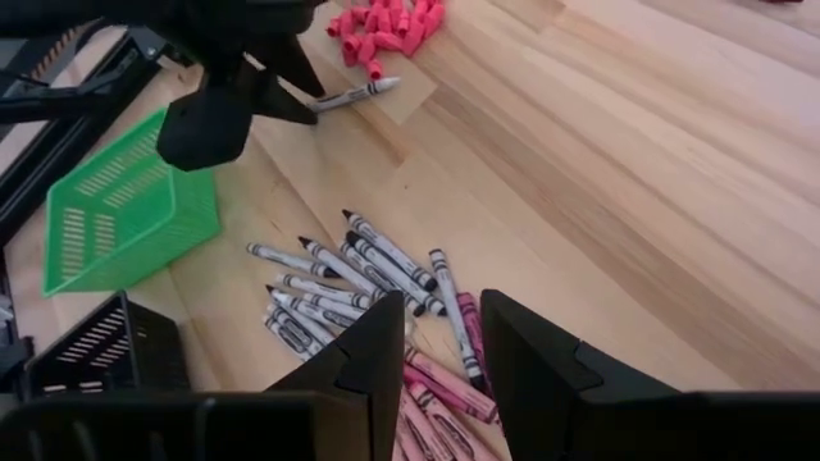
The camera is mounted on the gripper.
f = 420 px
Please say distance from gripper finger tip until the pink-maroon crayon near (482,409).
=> 133 millimeters
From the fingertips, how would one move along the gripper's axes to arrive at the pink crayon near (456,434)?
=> right: 16 millimeters, down: 125 millimeters, forward: 75 millimeters
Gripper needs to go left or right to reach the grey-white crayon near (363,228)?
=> left
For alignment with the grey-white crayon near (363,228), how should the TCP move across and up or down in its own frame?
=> left: 41 millimeters, down: 43 millimeters
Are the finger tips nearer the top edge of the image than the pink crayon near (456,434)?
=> yes
